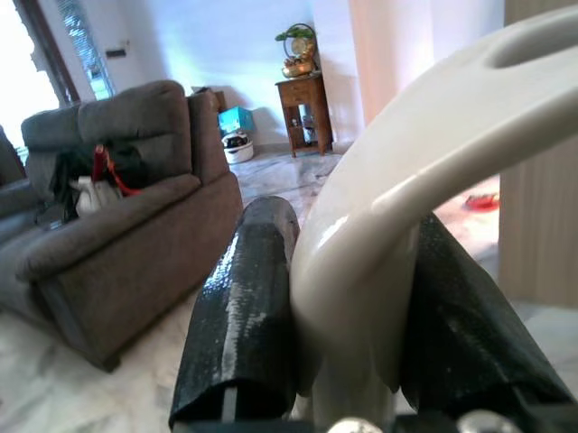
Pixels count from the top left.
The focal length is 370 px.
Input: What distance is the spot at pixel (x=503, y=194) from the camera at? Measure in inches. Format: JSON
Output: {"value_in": 39.3}
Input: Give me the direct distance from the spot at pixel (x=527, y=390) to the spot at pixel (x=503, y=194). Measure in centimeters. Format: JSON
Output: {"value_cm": 108.7}
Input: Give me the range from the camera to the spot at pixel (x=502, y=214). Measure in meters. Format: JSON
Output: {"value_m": 1.022}
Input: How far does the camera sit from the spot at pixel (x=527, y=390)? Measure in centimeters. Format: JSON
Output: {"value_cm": 6.6}
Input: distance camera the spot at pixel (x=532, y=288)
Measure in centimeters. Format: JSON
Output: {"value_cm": 107.5}
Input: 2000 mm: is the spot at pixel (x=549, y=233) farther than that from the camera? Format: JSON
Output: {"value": false}
